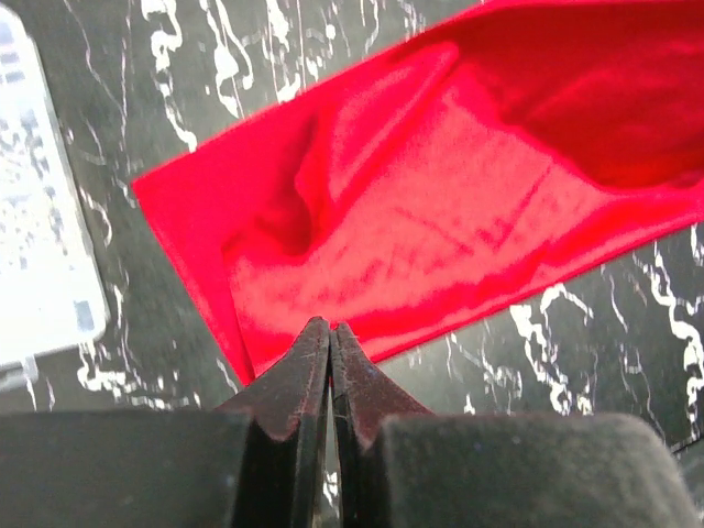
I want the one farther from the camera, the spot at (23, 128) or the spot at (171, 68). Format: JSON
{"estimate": "spot at (171, 68)"}

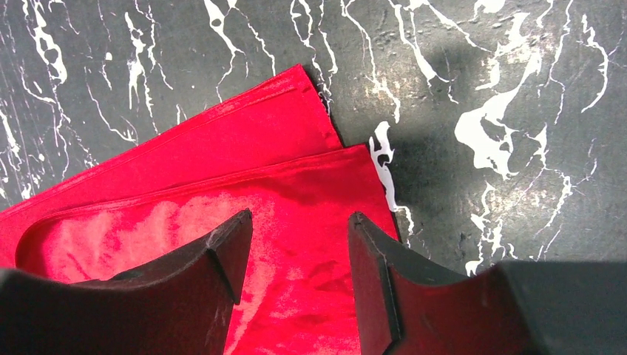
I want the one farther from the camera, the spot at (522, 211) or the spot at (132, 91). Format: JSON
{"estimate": "spot at (132, 91)"}

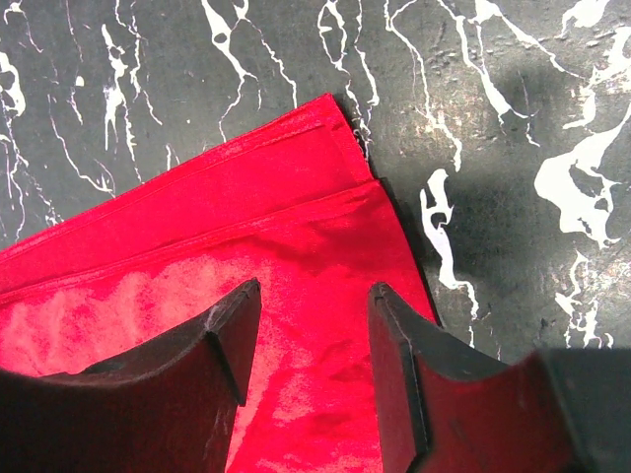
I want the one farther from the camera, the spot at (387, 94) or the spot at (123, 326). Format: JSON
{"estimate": "spot at (123, 326)"}

